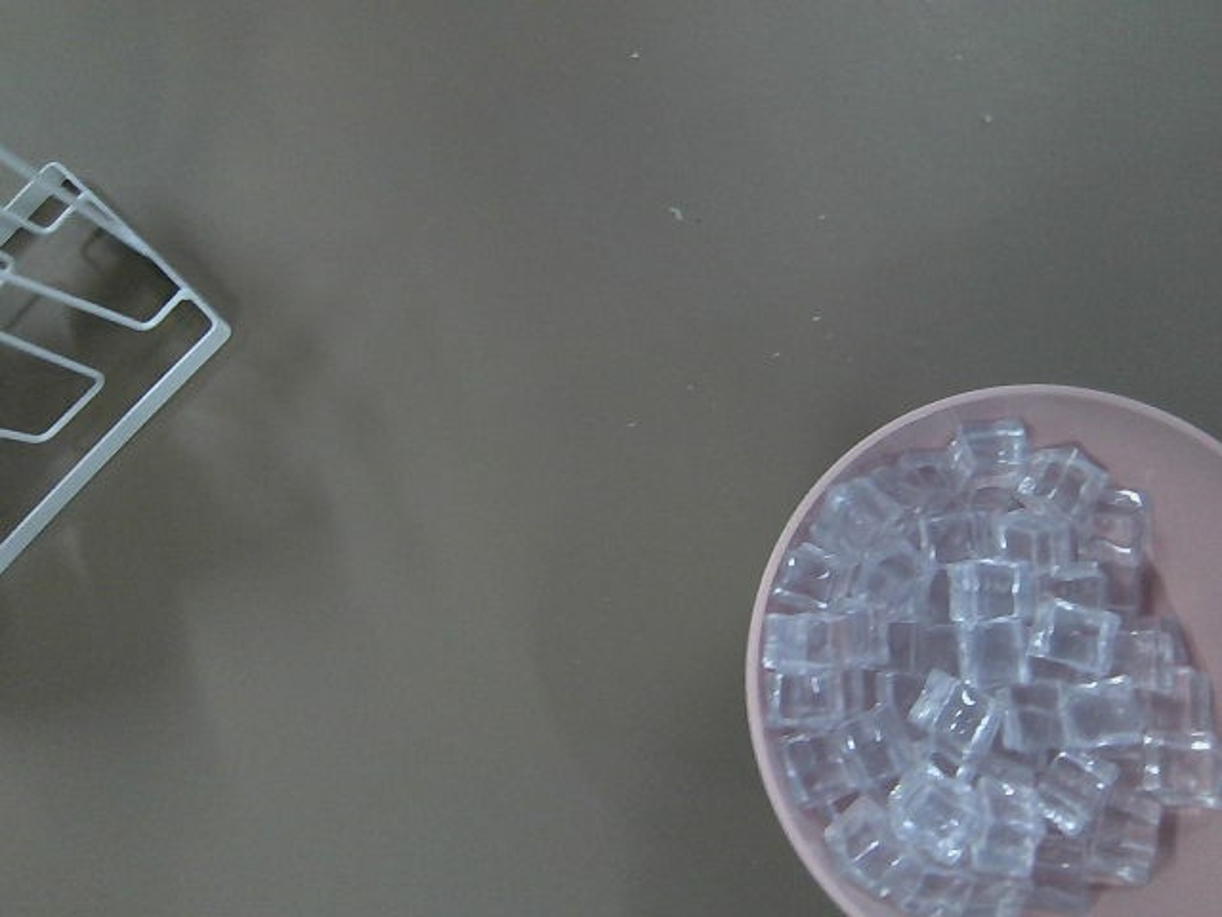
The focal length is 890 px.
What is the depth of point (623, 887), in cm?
38.0
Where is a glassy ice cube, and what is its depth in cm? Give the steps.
Pixel: (1072, 635)
Edge pixels: (1033, 628), (1112, 646)
Span in pixels = √((1112 - 1033)² + (646 - 628)²) = 81 px
True span ≈ 2.9 cm
Distance from the camera = focal length · true span / span in pixels = 890 · 2.9 / 81 = 31.9 cm
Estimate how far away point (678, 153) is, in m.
0.44
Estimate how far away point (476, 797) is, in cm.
39.1
